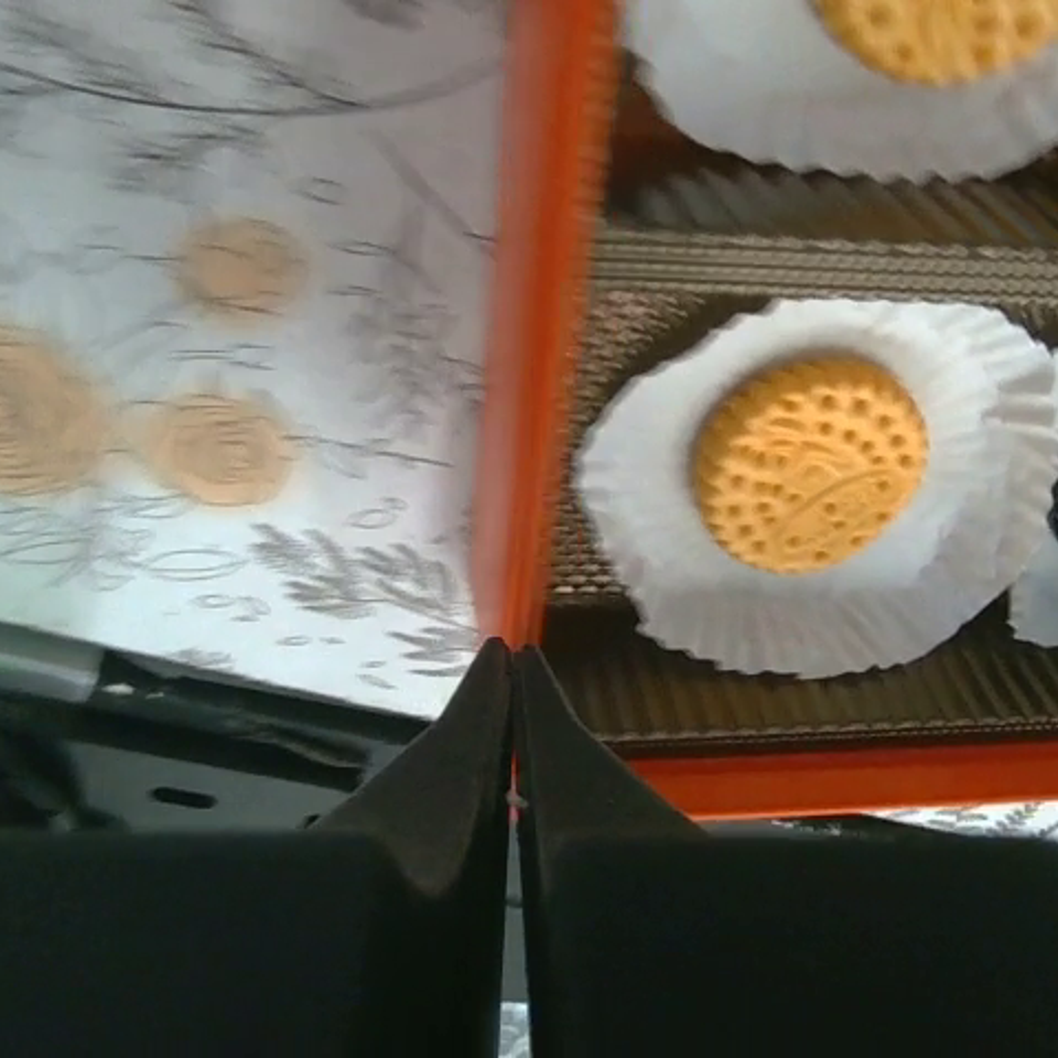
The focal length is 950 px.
1. How wide must the gripper open to fit around the orange cookie at (x=814, y=439)?
4.7 cm
2. How far off is the orange cookie at (x=814, y=439) from whoever took this picture?
19.0 cm
